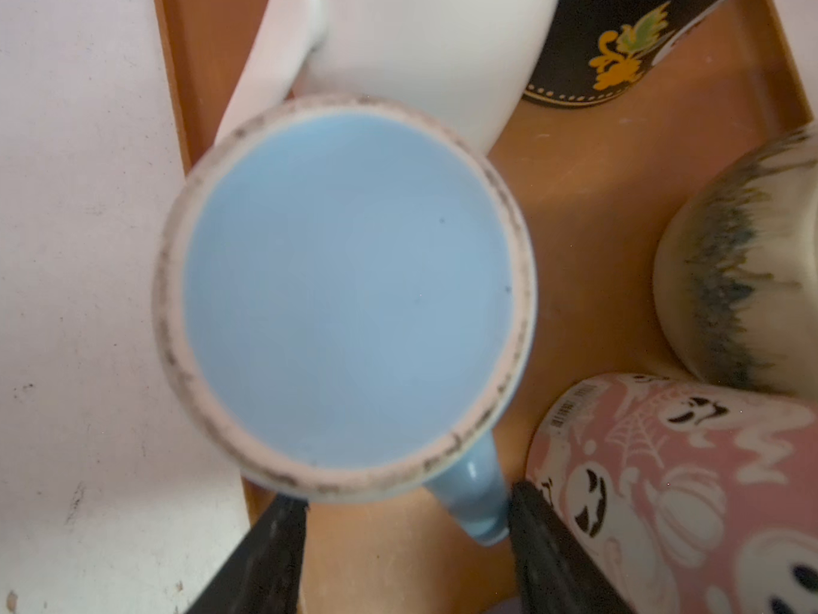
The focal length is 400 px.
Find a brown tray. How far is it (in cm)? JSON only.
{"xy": [604, 169], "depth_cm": 18.0}
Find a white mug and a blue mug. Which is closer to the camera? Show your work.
White mug: at (412, 14), depth ~ 8.4 cm
Blue mug: at (344, 301), depth ~ 6.3 cm
Compare the depths: 6.3 < 8.4
Closer to the camera: blue mug
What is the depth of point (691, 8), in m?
0.126
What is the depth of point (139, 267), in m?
0.159
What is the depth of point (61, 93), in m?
0.163
